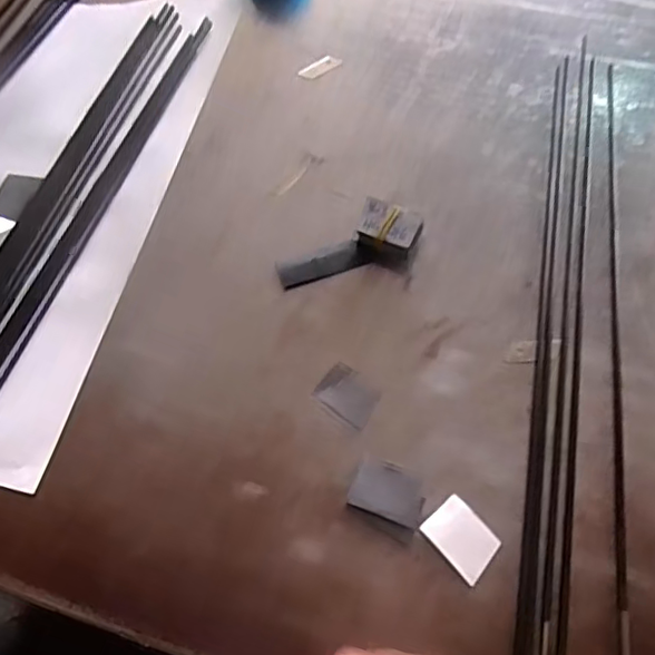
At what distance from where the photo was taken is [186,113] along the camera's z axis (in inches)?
27.16

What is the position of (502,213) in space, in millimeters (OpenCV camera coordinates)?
(166, -108, 624)

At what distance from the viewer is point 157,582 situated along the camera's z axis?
494mm

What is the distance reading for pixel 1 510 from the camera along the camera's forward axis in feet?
1.736

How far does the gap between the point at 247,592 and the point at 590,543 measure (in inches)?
10.23

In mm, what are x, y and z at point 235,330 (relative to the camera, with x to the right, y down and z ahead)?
(-82, 2, 590)

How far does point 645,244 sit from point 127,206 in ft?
1.618

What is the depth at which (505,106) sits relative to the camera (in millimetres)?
677

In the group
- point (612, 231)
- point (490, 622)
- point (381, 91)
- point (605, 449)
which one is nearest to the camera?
point (490, 622)

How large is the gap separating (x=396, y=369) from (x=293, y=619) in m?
0.214

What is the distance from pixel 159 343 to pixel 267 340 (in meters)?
0.097

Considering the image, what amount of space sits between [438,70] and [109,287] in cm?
40.9

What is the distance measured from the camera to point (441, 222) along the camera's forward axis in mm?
627

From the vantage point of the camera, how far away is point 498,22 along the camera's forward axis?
28.80 inches

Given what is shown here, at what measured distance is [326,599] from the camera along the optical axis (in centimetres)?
49.6

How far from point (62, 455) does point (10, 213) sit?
0.857 ft

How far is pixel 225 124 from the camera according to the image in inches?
26.98

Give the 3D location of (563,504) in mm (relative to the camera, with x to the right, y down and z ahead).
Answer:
(182, 136, 508)

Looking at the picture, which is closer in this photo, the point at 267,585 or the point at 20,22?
the point at 267,585

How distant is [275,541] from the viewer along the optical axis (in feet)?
1.666

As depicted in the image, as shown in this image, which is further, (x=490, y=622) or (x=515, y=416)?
(x=515, y=416)

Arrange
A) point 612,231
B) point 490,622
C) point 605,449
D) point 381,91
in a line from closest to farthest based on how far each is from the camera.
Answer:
point 490,622, point 605,449, point 612,231, point 381,91

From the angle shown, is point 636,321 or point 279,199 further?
point 279,199
